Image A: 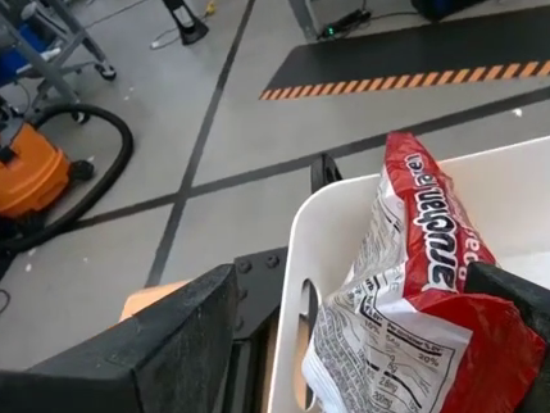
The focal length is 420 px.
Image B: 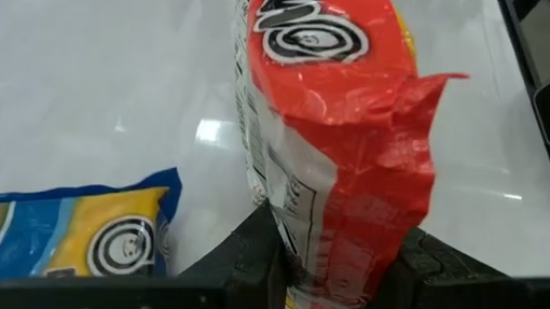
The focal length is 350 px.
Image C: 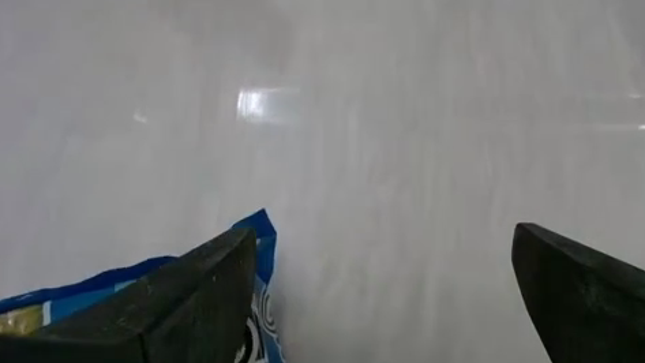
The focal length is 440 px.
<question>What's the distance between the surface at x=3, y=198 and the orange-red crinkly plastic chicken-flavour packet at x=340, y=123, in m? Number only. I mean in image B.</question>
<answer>0.13</answer>
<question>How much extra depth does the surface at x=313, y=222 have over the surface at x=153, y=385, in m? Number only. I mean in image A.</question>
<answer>0.13</answer>
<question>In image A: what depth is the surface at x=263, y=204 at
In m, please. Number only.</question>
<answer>1.67</answer>
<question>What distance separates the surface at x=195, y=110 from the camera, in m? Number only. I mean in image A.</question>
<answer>2.48</answer>
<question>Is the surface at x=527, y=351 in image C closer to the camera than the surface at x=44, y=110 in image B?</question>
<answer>yep</answer>
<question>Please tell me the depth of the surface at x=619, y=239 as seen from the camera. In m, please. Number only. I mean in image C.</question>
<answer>0.14</answer>
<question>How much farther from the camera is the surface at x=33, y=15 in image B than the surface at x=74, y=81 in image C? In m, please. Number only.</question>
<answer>0.04</answer>
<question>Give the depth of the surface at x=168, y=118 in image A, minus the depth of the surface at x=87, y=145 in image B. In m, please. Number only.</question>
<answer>2.40</answer>
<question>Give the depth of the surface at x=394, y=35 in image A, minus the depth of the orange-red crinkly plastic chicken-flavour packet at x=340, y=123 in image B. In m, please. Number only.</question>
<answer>1.99</answer>
